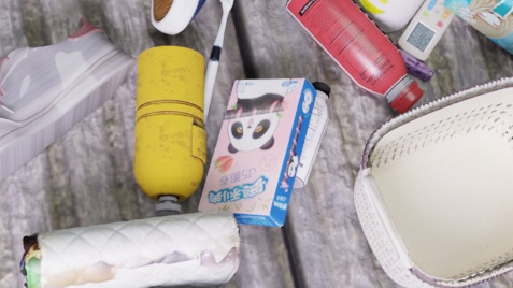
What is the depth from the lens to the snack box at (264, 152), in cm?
100.7
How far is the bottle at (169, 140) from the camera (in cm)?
99.6
